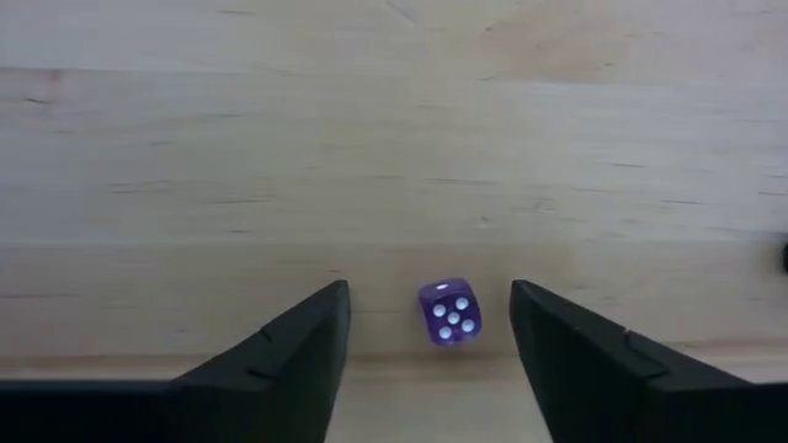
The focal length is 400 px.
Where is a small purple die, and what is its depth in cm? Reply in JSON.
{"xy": [447, 299], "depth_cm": 10.5}
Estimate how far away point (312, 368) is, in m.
0.07
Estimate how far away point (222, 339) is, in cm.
11.0
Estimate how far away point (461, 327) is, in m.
0.10
